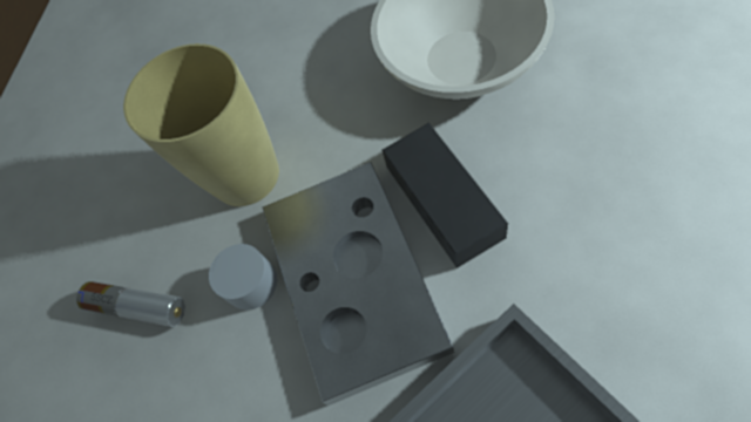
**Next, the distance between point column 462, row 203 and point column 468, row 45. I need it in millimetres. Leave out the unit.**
137

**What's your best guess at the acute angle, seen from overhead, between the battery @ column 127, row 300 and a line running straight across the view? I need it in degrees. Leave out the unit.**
12

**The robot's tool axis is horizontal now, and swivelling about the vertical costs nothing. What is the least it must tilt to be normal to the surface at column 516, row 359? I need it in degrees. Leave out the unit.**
90

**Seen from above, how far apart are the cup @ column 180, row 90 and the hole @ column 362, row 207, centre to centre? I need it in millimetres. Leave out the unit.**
94

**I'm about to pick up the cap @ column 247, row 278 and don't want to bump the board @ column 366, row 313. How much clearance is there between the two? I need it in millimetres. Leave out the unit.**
6

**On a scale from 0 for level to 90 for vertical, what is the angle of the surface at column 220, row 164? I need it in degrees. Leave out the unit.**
86

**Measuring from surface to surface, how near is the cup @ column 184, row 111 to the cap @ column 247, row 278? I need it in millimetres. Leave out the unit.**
35

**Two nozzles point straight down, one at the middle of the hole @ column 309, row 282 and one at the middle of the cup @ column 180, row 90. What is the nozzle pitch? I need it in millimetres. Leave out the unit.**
101

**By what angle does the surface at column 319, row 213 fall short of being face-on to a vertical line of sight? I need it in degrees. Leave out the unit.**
0

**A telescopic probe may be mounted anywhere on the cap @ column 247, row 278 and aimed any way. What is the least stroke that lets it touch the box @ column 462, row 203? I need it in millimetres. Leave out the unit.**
95

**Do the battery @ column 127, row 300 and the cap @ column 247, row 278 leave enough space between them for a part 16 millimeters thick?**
yes

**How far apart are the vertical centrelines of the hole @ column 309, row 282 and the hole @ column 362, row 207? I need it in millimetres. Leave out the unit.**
56

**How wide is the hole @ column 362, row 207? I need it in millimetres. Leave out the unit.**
14

